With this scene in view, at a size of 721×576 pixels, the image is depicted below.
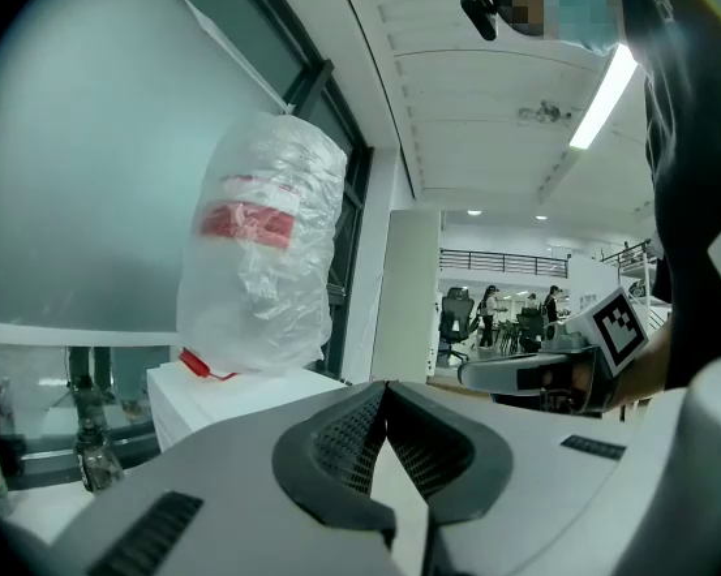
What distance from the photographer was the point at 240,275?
0.762 ft

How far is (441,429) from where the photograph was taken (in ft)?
0.193

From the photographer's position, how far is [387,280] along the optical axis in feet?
5.204

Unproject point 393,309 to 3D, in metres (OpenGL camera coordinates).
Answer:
(0.257, -0.172, -1.537)

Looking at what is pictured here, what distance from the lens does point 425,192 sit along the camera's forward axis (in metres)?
2.932

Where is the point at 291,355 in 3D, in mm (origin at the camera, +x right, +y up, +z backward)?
(-112, -107, -302)

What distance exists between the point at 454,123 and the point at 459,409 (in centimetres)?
250.2

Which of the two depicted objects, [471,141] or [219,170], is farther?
[471,141]

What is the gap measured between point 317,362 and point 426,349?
961 millimetres

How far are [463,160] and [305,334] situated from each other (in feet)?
9.374

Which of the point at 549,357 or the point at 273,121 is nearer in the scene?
the point at 549,357

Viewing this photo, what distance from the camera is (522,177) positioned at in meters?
2.003

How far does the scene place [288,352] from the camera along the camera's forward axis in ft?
0.963

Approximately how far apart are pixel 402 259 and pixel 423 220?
1.268 ft

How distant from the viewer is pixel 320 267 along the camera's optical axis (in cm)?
33.3

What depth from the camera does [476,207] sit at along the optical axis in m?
2.679

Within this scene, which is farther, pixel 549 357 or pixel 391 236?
pixel 391 236

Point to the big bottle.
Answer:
(264, 249)
